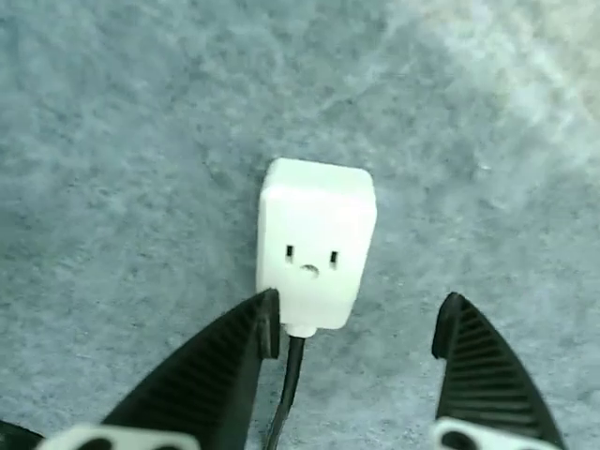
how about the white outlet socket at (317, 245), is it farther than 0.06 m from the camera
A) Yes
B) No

A

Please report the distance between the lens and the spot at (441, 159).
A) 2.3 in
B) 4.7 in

B

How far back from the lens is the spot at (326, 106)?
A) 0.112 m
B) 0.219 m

A

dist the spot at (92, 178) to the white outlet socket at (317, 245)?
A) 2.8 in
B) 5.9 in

A

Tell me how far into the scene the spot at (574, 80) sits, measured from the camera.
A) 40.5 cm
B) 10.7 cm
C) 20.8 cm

B

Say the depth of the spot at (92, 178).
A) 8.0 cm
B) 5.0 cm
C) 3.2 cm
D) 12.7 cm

D

